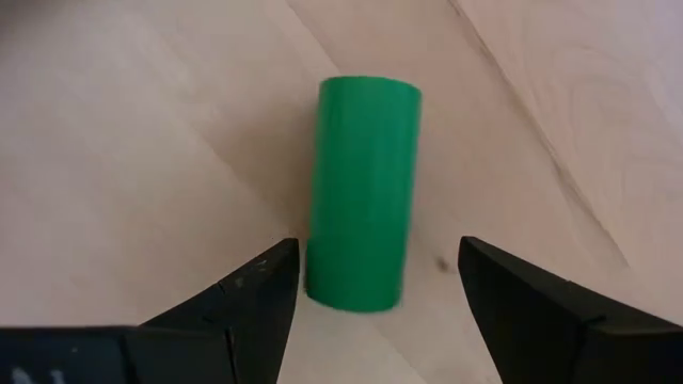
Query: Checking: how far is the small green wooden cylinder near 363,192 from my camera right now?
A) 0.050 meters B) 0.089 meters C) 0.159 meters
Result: B
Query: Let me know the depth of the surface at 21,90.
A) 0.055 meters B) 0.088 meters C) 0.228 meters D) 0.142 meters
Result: B
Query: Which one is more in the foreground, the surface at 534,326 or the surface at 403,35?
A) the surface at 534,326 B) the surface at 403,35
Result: A
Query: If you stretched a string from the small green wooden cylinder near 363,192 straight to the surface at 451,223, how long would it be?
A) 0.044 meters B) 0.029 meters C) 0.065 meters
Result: A
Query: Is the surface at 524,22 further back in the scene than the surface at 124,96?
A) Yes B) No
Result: A
